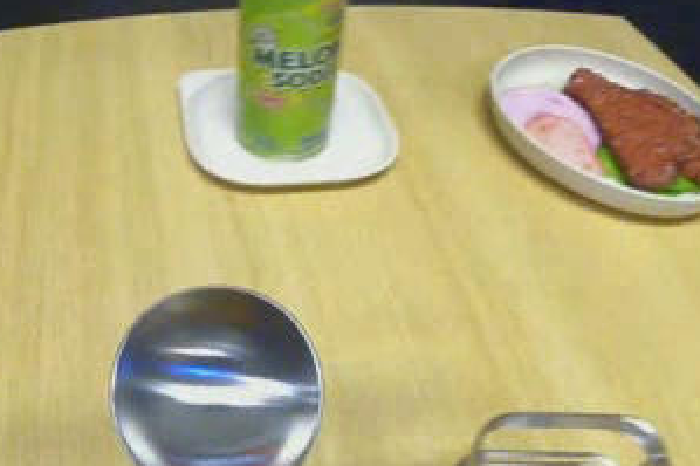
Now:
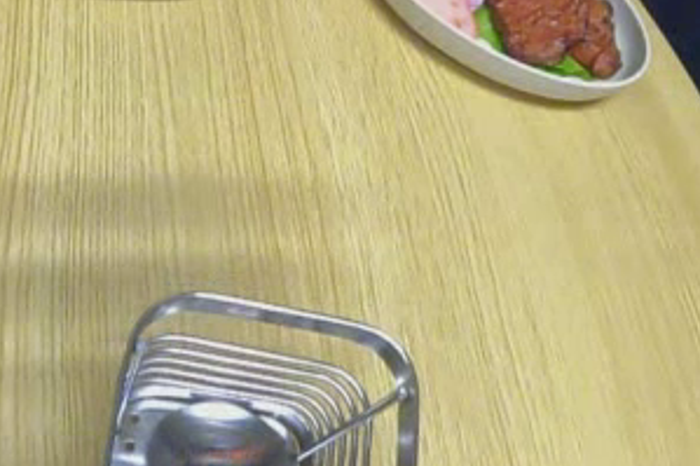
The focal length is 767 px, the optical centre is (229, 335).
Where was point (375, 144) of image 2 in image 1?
[553, 284]
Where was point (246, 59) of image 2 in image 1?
[433, 231]
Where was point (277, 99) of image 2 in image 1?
[467, 260]
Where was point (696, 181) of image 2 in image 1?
out of view
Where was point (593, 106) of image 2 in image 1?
out of view
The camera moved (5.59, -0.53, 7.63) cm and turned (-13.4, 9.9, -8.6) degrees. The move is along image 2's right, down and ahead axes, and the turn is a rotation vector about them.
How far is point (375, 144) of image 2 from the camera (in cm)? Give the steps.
Match in image 1: (553, 284)
Lens distortion: too large to triangulate
Estimated depth: about 35.5 cm
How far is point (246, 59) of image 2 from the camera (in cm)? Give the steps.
Match in image 1: (433, 231)
Lens distortion: too large to triangulate
Estimated depth: about 36.5 cm
